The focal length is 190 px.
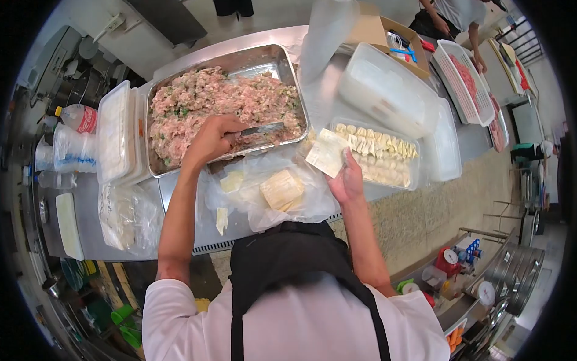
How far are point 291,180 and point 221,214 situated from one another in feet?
0.741

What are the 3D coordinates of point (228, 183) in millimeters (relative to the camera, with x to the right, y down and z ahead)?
(-172, 10, 519)

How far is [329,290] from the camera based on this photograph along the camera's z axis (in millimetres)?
219

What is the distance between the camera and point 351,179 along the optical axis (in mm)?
369

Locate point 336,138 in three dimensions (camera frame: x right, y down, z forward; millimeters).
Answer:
(106, -93, 397)

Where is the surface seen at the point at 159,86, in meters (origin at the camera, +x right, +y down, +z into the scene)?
(-0.438, -0.319, 0.465)

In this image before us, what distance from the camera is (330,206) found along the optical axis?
498 millimetres

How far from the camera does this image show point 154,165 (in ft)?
1.547

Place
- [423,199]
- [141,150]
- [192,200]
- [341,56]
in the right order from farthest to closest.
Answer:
[423,199], [341,56], [141,150], [192,200]

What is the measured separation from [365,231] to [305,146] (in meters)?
0.273

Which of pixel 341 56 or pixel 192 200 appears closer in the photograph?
pixel 192 200

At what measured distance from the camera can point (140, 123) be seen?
452 mm

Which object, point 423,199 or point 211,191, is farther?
point 423,199

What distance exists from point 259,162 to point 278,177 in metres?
0.072

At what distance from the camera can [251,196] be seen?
1.673ft

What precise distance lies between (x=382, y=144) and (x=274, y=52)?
0.430 meters

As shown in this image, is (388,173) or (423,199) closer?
(388,173)

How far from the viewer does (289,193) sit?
1.584ft

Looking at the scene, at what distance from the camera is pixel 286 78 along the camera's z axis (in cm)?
50.1

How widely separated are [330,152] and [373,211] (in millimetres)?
1283

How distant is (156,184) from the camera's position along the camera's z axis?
20.49 inches

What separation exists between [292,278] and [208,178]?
0.374 m

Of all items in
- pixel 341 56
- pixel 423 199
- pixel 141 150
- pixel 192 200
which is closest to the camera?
pixel 192 200
